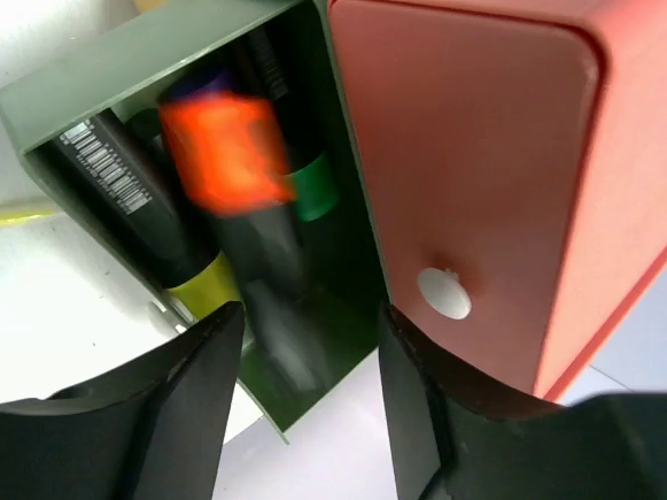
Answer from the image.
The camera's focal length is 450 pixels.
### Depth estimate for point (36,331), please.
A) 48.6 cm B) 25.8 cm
B)

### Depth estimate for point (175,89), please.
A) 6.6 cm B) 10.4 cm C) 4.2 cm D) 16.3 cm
D)

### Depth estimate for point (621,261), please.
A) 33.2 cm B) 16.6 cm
B)

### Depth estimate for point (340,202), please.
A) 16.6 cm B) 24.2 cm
B)

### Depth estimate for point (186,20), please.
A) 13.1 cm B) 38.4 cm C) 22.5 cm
A)

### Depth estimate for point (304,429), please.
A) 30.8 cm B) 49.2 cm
B)

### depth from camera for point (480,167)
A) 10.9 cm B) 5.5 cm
A)

